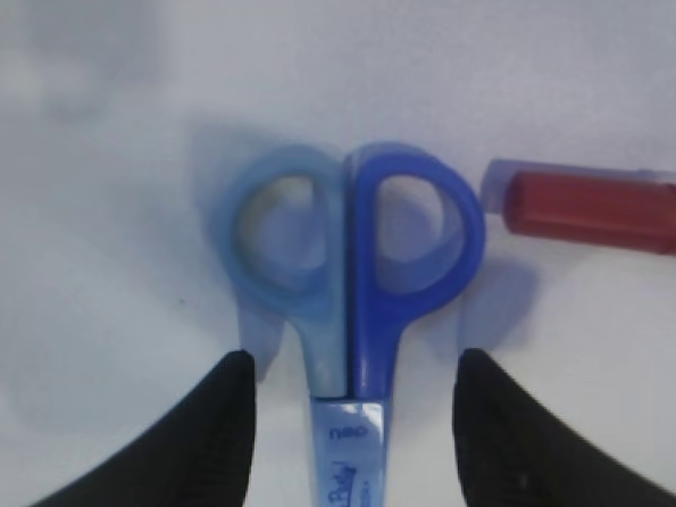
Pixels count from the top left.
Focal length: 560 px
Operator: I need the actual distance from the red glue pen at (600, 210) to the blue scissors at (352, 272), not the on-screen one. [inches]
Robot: ~2in
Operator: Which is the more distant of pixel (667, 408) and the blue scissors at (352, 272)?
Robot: Pixel (667, 408)
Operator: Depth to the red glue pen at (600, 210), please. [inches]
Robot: ~4in
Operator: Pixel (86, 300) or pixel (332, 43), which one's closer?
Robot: Pixel (332, 43)
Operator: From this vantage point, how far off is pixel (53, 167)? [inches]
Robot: ~4in
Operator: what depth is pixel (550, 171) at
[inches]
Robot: ~4in
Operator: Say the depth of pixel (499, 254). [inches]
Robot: ~5in
